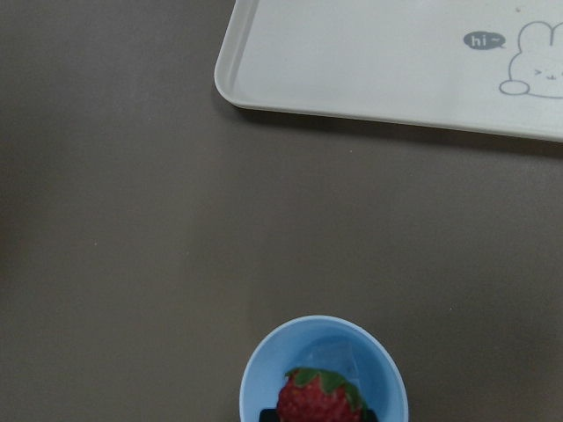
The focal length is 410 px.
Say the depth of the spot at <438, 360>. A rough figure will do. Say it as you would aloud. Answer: Twenty-five centimetres
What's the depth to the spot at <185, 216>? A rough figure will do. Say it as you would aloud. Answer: Thirty-two centimetres
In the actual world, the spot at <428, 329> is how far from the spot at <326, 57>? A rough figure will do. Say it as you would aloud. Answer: Twenty-two centimetres
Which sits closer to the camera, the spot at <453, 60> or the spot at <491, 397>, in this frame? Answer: The spot at <491, 397>
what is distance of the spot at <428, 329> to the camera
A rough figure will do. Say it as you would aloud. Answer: Twenty-six centimetres
